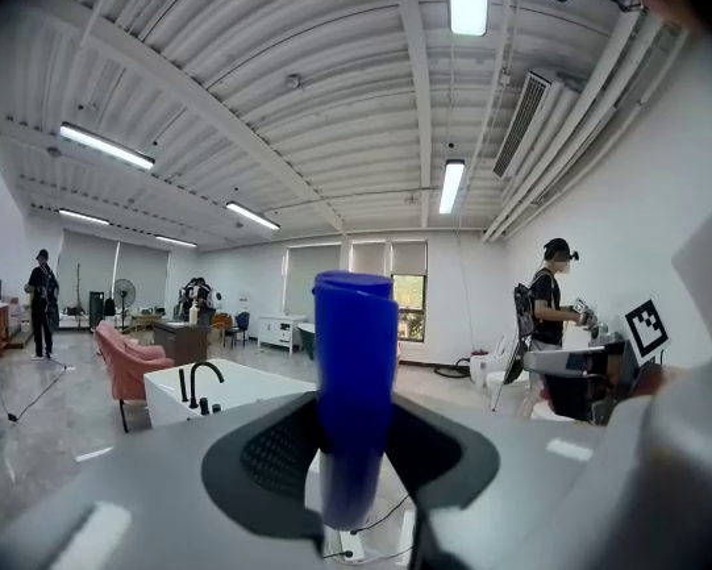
pixel x=359, y=169 depth value: 2.5 m
sensor-to-pixel x=205, y=238 distance: 4.5 m
pixel x=508, y=248 distance from lens: 3.4 m
far object pixel x=398, y=277 vs pixel x=462, y=381: pixel x=398, y=277
pixel x=408, y=363 observed depth: 3.9 m
pixel x=359, y=169 → pixel x=205, y=238 length: 4.6 m
sensor-to-pixel x=381, y=190 distance: 3.0 m
